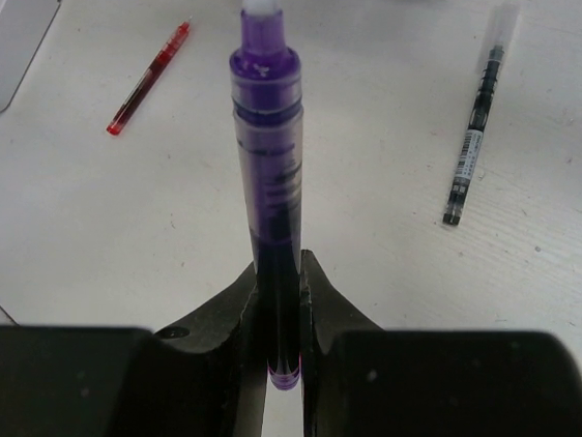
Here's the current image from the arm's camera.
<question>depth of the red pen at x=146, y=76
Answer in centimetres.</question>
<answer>Approx. 34.9 cm</answer>
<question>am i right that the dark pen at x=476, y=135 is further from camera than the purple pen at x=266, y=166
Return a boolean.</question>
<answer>True</answer>
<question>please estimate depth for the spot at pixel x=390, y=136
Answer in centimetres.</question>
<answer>Approx. 26.6 cm</answer>
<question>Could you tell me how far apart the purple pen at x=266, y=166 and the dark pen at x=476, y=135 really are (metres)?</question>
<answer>Approx. 0.211 m</answer>
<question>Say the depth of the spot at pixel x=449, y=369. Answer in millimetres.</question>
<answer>Approx. 33 mm</answer>
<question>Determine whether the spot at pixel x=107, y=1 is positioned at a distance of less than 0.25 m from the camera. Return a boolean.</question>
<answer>False</answer>
